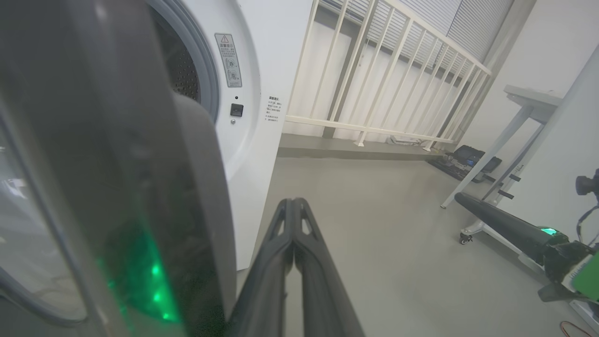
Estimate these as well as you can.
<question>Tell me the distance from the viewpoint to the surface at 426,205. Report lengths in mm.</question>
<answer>1313 mm</answer>
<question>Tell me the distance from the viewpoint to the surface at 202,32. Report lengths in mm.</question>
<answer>328 mm</answer>
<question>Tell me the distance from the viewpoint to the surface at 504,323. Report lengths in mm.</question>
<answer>696 mm</answer>
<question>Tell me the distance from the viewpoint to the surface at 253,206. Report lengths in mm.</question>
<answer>526 mm</answer>
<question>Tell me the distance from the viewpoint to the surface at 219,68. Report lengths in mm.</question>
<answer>363 mm</answer>
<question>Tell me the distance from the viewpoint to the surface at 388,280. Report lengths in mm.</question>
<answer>756 mm</answer>
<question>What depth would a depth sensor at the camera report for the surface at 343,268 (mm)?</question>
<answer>752 mm</answer>
